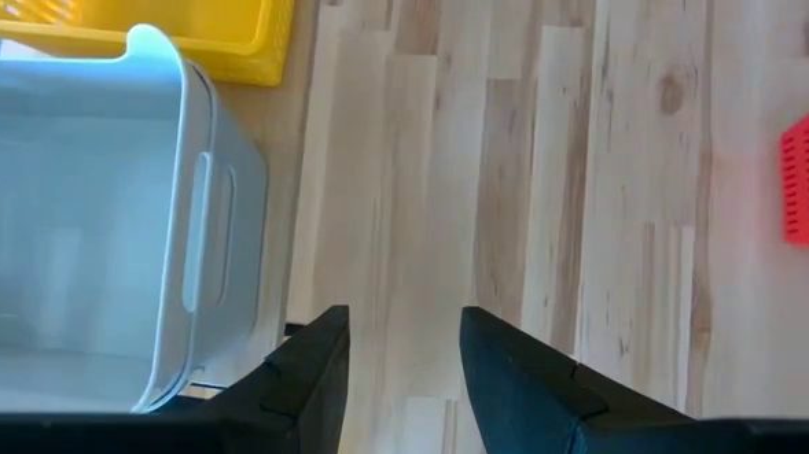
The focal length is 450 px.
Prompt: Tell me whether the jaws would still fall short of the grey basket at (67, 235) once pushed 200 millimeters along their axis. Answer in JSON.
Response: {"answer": false}

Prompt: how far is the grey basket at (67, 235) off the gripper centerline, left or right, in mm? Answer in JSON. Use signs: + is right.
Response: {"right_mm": -187}

